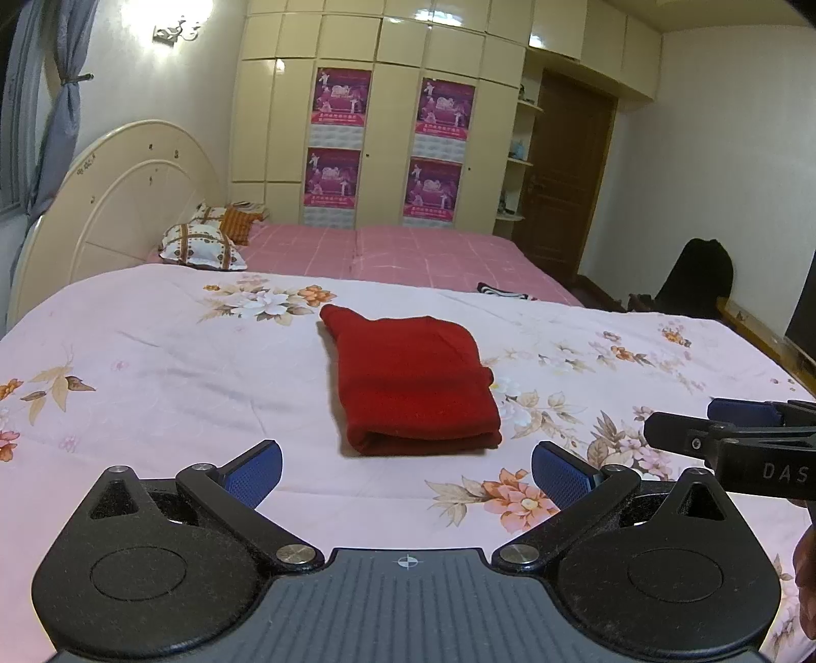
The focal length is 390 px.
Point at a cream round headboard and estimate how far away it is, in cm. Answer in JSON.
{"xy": [118, 203], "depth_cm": 112.3}
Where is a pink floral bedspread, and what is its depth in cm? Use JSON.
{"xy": [152, 367], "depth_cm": 43.7}
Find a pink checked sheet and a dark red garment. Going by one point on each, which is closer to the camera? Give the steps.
Pink checked sheet: pixel (408, 254), depth ≈ 172.5 cm
Dark red garment: pixel (413, 384), depth ≈ 43.8 cm
Compare the depths: 43.8 < 172.5
Closer to the camera: dark red garment
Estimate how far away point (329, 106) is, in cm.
230.0
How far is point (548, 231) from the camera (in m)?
3.516
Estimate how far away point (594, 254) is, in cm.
360.1
